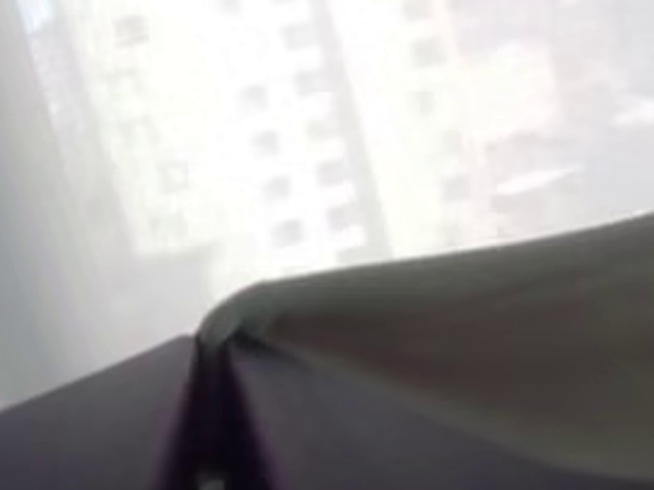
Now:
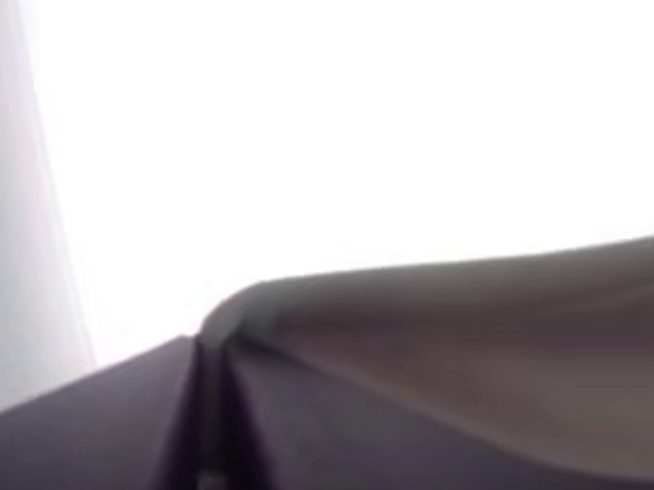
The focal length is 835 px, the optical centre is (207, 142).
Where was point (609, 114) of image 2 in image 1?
out of view
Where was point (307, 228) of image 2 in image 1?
out of view
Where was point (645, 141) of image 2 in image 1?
out of view
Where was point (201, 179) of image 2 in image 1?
out of view
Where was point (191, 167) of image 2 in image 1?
out of view
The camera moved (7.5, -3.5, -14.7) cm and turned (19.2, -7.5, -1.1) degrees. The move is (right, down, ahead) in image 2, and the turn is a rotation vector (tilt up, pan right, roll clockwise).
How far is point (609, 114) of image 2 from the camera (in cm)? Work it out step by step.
Match in image 1: out of view, so can't triangulate
Estimated depth ≈ 94.2 cm
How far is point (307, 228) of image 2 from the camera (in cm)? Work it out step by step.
Match in image 1: out of view, so can't triangulate
Estimated depth ≈ 93.2 cm
